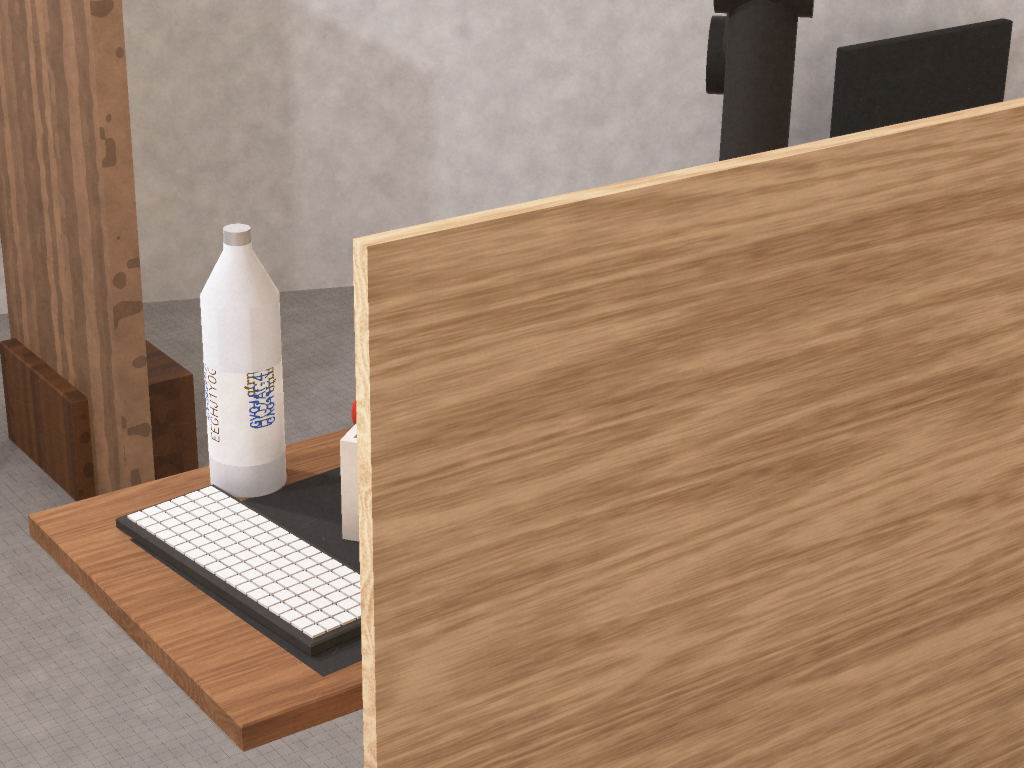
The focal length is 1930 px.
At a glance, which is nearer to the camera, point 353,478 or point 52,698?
point 353,478

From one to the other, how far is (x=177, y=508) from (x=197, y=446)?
7.116 feet

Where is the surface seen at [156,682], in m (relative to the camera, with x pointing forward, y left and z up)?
(3.405, 0.629, -0.528)

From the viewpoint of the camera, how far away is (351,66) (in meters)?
4.980

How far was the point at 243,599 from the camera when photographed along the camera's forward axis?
1969 millimetres

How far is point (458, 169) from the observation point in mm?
5167

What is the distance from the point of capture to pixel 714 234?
61.41 inches

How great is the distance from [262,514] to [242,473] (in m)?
0.076

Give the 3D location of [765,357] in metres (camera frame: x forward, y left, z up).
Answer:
(1.644, -0.217, 0.023)

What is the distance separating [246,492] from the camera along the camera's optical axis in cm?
220.6

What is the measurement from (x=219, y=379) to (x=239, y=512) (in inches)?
5.93

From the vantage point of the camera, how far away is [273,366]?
2.165 metres

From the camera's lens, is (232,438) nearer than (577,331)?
No

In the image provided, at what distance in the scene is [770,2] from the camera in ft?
6.986

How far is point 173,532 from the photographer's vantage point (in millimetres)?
2099

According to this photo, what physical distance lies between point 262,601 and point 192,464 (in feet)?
7.309

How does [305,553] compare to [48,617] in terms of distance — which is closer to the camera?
[305,553]
